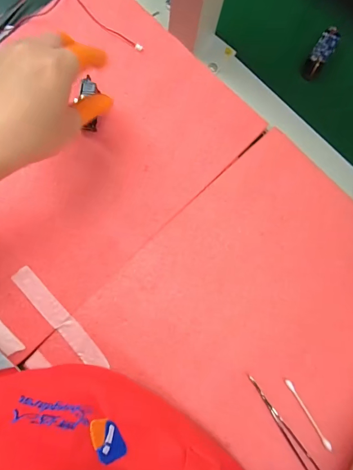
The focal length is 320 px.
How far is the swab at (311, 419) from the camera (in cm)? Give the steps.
Edge pixels: (285, 378), (331, 451)
True size ≈ 8.1 cm
Size in the image = √((331 − 285)² + (451 − 378)²) = 86 px
Depth = focal length × true size / size in the image = 320 × 8.1 / 86 = 30.1 cm
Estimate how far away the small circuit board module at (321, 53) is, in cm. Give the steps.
Edge pixels: (337, 27), (305, 79)
True size ≈ 6.6 cm
Size in the image = √((337 − 305)² + (79 − 27)²) = 61 px
Depth = focal length × true size / size in the image = 320 × 6.6 / 61 = 34.6 cm
